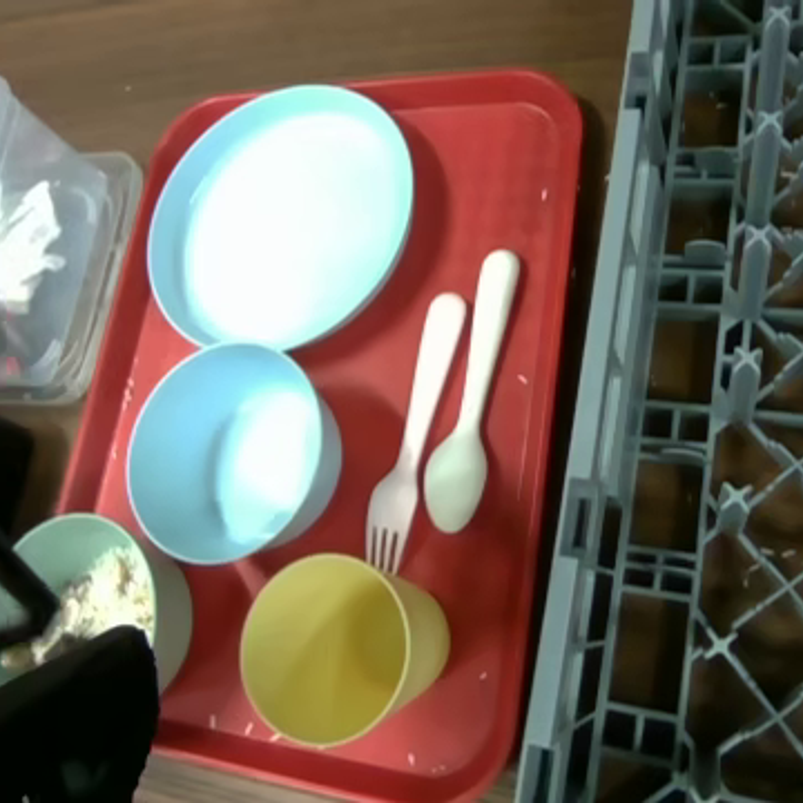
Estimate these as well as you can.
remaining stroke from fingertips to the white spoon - 28.2 cm
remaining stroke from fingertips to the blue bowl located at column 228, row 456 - 29.7 cm
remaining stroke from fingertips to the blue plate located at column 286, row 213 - 40.0 cm
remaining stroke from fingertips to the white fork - 27.8 cm
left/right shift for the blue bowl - left: 16.0 cm
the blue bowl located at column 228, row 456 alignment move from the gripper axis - left: 16.0 cm, down: 13.4 cm
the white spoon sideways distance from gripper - left: 1.8 cm
